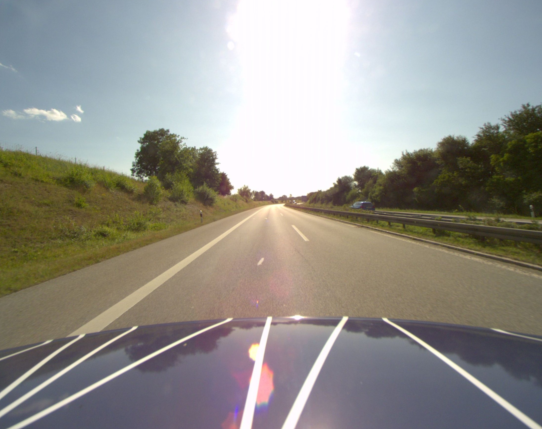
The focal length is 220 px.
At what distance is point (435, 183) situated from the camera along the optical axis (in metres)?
30.2

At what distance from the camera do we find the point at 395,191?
39.5m

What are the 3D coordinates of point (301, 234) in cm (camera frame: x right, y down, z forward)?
(152, 101, 1129)

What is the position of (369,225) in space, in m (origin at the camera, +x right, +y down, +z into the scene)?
(5.70, 0.64, 13.13)

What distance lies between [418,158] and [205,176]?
3944cm

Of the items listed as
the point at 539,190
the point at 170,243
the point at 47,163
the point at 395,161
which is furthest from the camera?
the point at 395,161

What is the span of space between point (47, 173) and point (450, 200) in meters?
40.7

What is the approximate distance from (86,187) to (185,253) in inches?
484

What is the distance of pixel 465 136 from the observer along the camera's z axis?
96.4 ft

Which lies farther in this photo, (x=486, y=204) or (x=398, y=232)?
(x=486, y=204)

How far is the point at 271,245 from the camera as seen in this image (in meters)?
8.70

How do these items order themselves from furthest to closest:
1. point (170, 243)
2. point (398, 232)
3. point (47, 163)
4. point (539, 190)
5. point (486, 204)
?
point (486, 204), point (539, 190), point (47, 163), point (398, 232), point (170, 243)

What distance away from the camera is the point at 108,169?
849 inches

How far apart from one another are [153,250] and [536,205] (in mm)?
28399

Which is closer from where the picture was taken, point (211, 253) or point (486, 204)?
point (211, 253)

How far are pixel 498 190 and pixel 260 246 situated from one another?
87.8ft

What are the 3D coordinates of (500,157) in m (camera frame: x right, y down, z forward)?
(23.18, -5.78, 22.53)

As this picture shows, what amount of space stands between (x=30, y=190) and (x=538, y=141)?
1473 inches

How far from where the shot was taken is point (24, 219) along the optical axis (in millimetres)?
9218

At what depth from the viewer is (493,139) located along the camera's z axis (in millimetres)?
24414

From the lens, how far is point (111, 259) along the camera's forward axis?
22.5 ft

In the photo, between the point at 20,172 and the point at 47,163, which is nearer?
the point at 20,172

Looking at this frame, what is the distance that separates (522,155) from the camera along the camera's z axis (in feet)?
67.3
